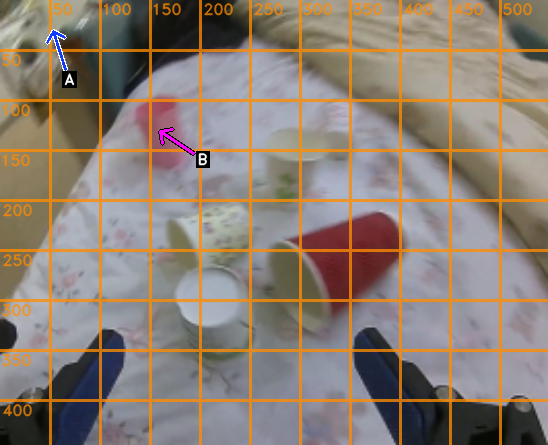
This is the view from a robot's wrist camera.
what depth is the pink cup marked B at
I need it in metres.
0.377m.

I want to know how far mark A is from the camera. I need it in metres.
1.837m.

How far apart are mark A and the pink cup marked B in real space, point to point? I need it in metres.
2.860m.

